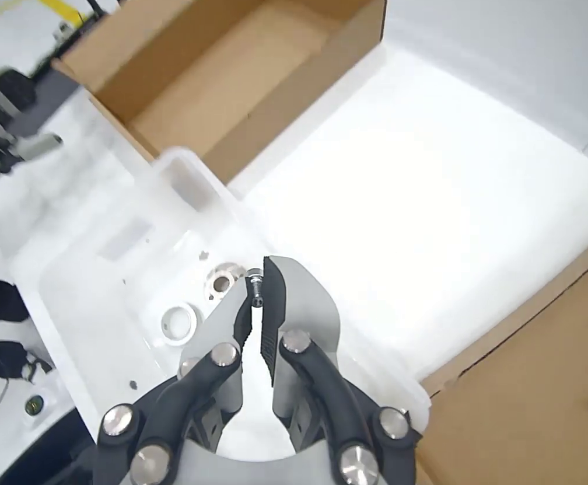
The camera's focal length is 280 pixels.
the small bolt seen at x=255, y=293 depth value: 4.6 in
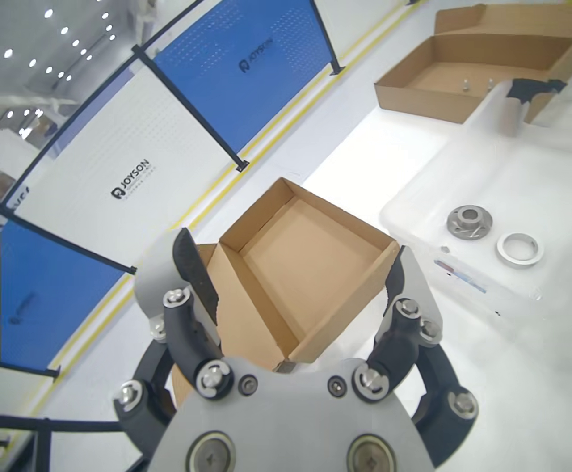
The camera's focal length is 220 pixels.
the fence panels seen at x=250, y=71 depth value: 70.0 in
